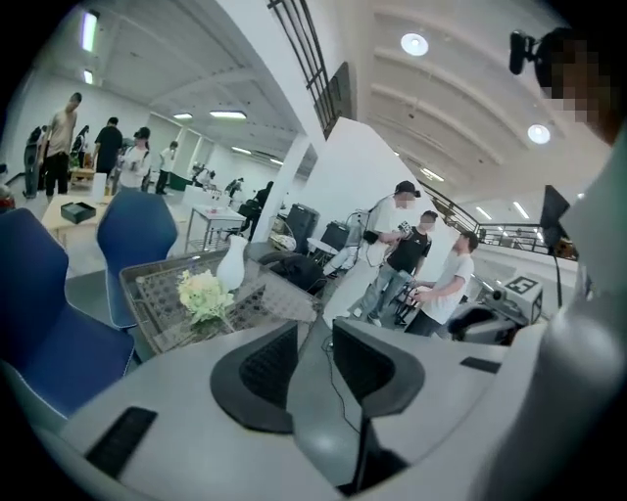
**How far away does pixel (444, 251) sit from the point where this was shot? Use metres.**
Approx. 2.917 metres.

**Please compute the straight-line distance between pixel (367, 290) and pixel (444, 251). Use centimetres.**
Approx. 257.3 centimetres.

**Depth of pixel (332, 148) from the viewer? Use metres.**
Approx. 3.168 metres.

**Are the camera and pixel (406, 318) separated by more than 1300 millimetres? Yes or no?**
Yes.

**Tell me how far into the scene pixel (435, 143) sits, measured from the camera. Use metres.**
Approx. 3.919 metres.

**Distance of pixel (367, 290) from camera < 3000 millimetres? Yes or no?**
Yes.

